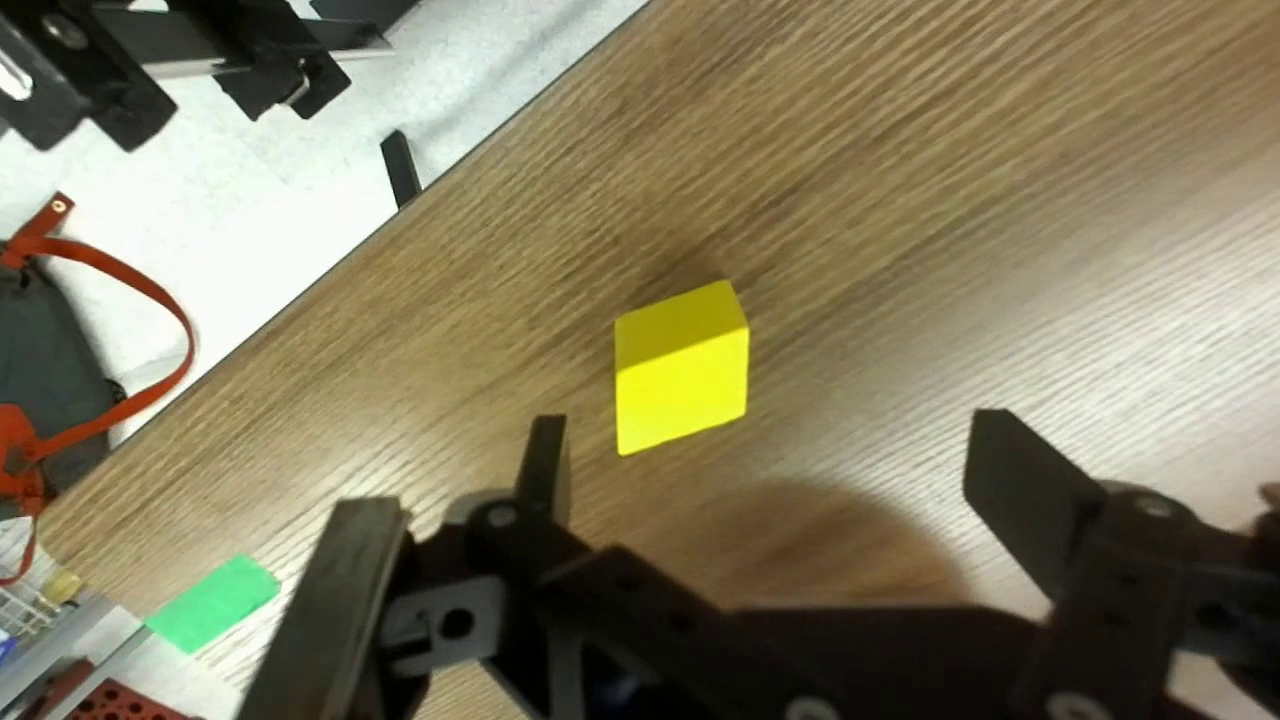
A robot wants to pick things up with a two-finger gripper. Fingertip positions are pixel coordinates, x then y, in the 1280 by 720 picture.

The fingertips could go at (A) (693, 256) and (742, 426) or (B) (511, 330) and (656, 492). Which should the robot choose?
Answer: A

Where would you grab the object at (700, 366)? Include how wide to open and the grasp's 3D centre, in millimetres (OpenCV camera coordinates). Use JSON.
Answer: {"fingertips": [[606, 266], [741, 444]], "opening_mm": 78, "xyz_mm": [11, -1, 237]}

